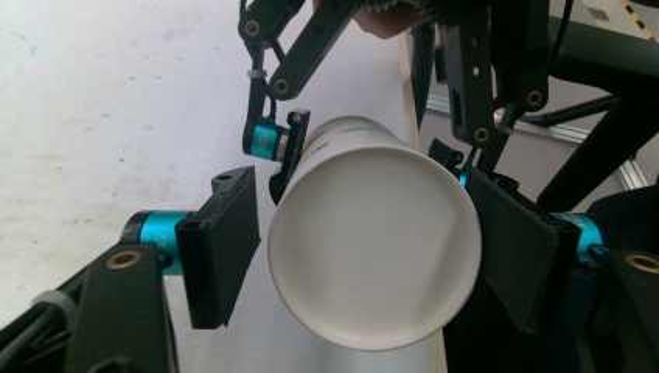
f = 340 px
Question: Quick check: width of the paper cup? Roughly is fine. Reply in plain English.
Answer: About 50 millimetres.

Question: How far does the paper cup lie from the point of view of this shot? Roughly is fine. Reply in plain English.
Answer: It's roughly 81 millimetres from the lens.

